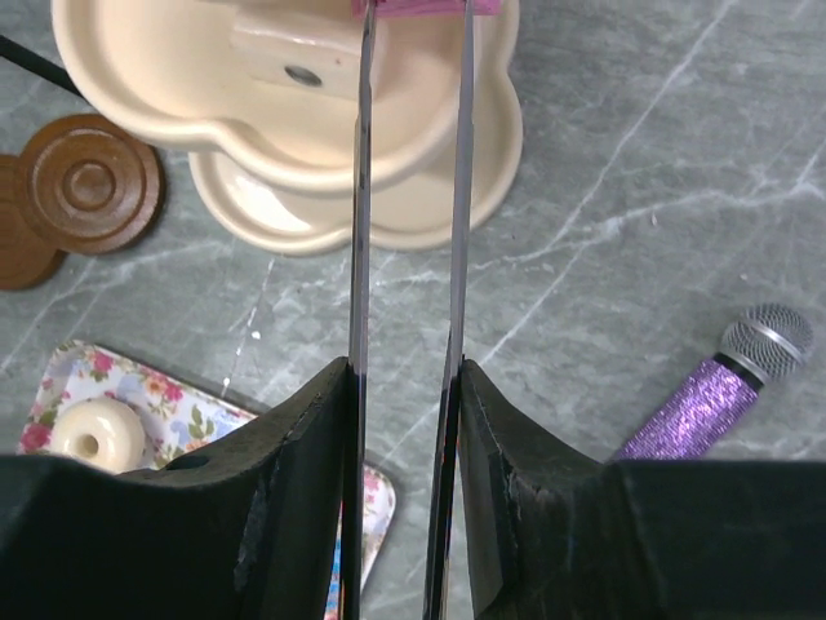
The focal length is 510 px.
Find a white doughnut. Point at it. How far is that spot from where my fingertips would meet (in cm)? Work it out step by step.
Where the fingertips would meet: pixel (404, 370), depth ≈ 14.9 cm
White doughnut: pixel (98, 432), depth ≈ 37.8 cm
Ahead = object depth - fingertip depth = 37.8 - 14.9 = 22.9 cm
Right of the fingertips ≈ -23.8 cm
Down from the fingertips ≈ 7.5 cm
Total distance = √(ahead² + right² + down²) = √(22.9² + (-23.8)² + 7.5²) = 33.9 cm
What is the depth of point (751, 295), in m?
0.367
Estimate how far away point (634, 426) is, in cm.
37.7
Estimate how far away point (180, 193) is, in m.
0.401
